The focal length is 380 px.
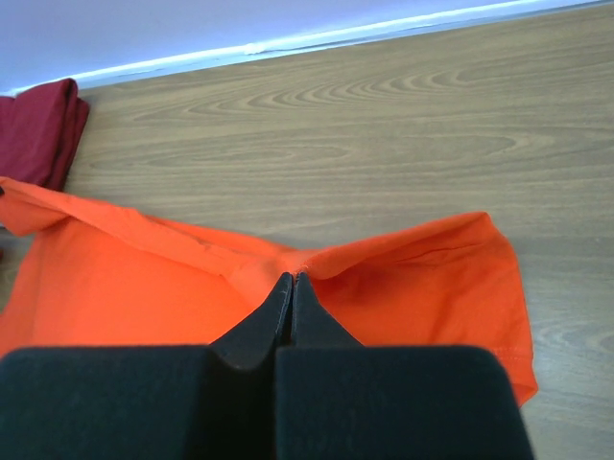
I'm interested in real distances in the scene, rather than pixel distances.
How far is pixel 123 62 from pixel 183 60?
0.392 ft

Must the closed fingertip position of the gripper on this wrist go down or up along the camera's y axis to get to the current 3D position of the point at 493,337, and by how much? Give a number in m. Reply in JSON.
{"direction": "down", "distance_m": 0.059}

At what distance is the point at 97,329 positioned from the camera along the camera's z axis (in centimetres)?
42.9

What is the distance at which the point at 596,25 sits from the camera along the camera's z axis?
1.084ft

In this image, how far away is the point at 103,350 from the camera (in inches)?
1.35

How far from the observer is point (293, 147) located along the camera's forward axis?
41.2 cm

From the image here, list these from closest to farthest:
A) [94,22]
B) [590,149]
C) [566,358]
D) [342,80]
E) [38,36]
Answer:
1. [566,358]
2. [590,149]
3. [342,80]
4. [94,22]
5. [38,36]

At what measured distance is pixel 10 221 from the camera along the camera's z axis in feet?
1.583

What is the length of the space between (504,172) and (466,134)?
5.0cm

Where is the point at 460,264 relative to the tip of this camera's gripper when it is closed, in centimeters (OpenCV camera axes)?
(12.8, 0.6, 15.3)

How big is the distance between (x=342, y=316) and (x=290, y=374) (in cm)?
28.8

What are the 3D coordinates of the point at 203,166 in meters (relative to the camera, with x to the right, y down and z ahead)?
(-0.127, -0.079, 0.453)

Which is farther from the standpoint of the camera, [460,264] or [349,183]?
[349,183]

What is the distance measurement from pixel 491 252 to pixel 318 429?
0.303 meters

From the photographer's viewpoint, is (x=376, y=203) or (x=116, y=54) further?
(x=116, y=54)

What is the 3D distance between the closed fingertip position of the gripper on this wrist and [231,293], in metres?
0.244

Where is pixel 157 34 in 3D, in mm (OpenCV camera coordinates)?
(-208, -270, 511)

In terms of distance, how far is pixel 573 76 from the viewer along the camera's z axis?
0.324 meters

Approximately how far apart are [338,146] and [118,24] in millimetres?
365

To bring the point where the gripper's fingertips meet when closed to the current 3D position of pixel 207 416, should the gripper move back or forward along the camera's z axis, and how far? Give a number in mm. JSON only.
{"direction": "back", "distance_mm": 111}

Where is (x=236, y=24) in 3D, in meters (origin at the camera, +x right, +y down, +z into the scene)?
(-0.092, -0.261, 0.469)

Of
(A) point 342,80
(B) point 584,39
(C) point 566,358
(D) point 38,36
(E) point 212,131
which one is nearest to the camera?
(C) point 566,358

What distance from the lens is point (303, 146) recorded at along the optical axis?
0.408 metres

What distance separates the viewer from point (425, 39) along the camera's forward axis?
15.45 inches

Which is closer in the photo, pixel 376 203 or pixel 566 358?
pixel 566 358

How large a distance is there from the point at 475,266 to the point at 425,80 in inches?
7.75

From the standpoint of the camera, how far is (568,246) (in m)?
0.285
